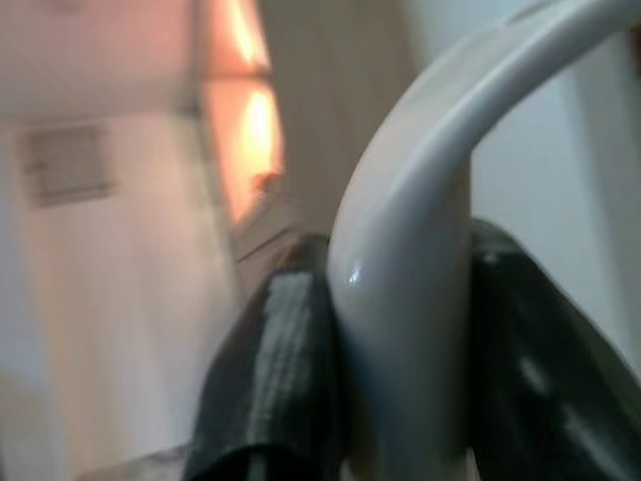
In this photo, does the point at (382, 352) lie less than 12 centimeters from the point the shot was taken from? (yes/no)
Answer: Yes
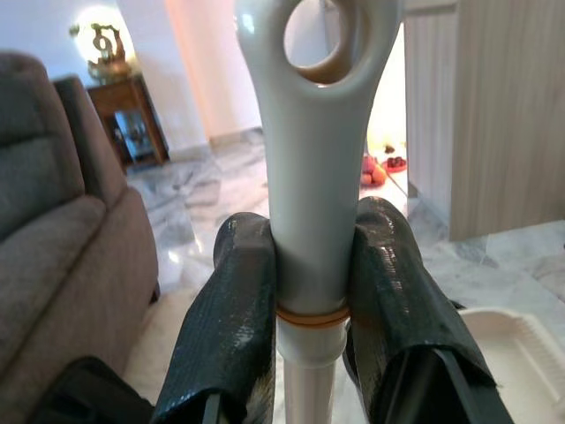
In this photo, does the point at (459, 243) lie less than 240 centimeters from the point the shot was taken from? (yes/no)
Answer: Yes
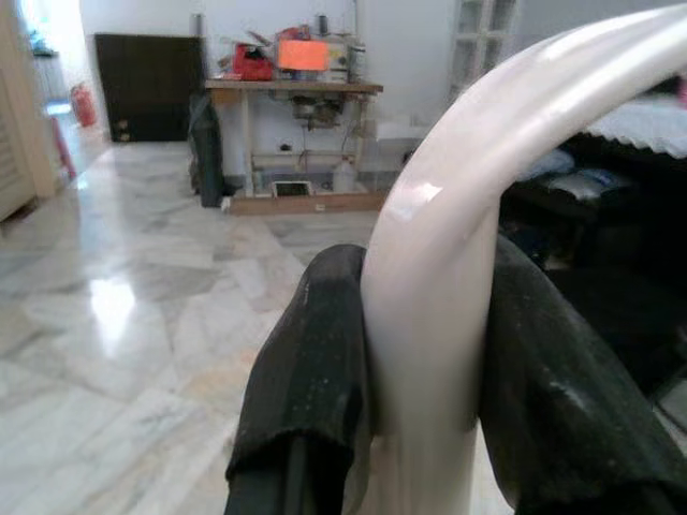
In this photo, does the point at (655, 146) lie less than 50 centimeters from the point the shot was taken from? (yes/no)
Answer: No
